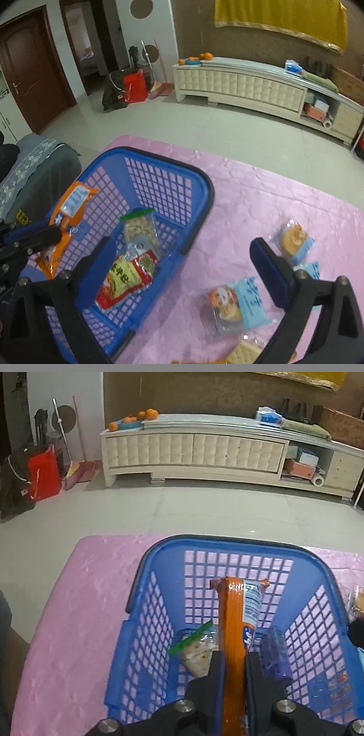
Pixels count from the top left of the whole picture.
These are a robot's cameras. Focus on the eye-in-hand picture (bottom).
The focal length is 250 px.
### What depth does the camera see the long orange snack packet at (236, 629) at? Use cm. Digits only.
11.8

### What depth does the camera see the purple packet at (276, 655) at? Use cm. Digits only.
23.6

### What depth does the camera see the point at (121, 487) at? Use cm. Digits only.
155.9

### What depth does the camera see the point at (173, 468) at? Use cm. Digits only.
148.2

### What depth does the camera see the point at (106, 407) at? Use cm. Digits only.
154.0

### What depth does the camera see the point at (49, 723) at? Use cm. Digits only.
20.8

